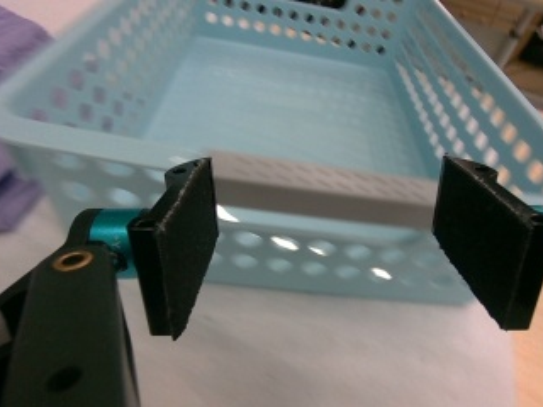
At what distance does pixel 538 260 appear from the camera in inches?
2.78

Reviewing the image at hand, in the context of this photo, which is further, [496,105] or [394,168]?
[394,168]

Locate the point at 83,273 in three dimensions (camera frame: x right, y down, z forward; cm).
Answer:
(-3.1, 1.2, 6.3)

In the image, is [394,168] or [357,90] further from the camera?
[357,90]

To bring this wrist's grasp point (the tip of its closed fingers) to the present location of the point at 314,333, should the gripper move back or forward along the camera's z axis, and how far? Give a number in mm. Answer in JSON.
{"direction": "forward", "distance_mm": 50}

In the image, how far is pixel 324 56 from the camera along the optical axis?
35.7 centimetres

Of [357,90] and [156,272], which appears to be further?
[357,90]

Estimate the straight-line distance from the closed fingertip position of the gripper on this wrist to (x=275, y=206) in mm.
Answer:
20

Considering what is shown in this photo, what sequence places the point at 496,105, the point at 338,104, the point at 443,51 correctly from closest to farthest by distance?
the point at 496,105
the point at 443,51
the point at 338,104

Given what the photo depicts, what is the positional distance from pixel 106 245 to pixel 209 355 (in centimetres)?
9.0

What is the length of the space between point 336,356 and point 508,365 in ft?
0.27

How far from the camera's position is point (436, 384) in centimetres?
15.1

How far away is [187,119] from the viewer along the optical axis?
0.857ft

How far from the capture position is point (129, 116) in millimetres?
229

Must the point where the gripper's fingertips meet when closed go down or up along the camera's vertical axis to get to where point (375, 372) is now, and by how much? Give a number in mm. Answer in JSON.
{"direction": "down", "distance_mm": 64}

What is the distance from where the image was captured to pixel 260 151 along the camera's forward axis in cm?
24.7

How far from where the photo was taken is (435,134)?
0.840 feet

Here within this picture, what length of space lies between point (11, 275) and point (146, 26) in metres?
0.17

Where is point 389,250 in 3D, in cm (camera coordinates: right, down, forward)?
(5.0, 2.0, 15.2)

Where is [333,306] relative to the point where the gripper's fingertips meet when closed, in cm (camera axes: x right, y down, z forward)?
(1.3, 4.2, 6.0)

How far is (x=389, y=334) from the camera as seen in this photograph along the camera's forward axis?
164 millimetres

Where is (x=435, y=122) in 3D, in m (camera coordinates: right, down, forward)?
(0.118, -0.058, 0.258)

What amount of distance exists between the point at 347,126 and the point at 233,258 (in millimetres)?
168

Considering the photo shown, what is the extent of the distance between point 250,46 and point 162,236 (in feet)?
1.06

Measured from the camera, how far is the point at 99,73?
0.20 metres

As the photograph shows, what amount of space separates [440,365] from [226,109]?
21.4cm

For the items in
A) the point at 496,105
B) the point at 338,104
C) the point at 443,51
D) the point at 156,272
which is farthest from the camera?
the point at 338,104
